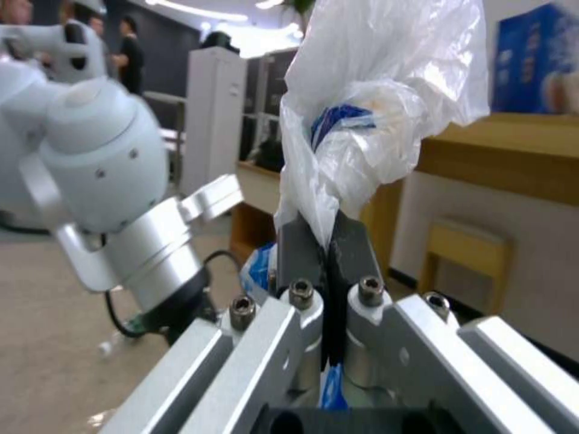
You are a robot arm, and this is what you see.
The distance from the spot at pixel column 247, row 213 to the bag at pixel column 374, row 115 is 173.2 centimeters.
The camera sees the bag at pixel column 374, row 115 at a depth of 12.4 centimeters.
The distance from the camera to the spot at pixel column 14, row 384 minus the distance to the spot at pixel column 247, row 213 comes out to -104.9 centimeters.
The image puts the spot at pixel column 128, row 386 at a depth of 82.0 centimeters.
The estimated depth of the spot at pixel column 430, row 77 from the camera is 12.8 centimeters.
